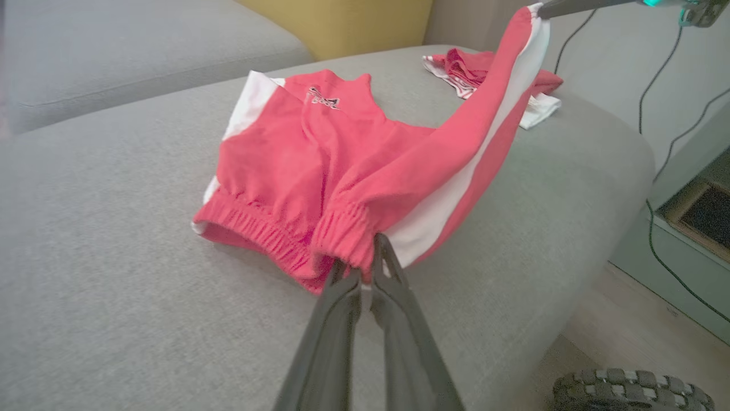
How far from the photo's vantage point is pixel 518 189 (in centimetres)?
29.6

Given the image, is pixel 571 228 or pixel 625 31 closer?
pixel 571 228

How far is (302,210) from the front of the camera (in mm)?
176

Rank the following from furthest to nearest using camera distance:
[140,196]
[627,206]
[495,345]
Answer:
[627,206]
[140,196]
[495,345]

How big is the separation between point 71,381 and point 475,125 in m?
0.26

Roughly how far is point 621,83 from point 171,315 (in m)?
1.03

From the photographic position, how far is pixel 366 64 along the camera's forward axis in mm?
459

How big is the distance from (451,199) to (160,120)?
0.33 metres

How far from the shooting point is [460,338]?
7.77 inches

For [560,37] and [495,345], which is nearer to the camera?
[495,345]

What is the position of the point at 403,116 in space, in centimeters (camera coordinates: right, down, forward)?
(4.8, -12.5, 34.2)

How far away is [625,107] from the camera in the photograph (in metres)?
0.70

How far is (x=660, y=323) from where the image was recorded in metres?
0.62

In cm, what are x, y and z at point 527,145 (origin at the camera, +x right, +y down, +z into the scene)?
(20.7, -9.2, 35.0)

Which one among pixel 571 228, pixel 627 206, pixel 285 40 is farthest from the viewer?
pixel 285 40

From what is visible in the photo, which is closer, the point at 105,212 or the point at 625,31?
the point at 105,212

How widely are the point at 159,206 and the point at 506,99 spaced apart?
0.26 metres

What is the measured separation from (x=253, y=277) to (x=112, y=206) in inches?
5.29

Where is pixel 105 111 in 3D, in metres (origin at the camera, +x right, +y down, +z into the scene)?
(-0.303, -0.124, 0.312)

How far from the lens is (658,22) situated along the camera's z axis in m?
0.58

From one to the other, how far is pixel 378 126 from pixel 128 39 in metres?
0.53

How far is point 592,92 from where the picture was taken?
74.5 centimetres

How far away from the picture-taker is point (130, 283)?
0.583 feet
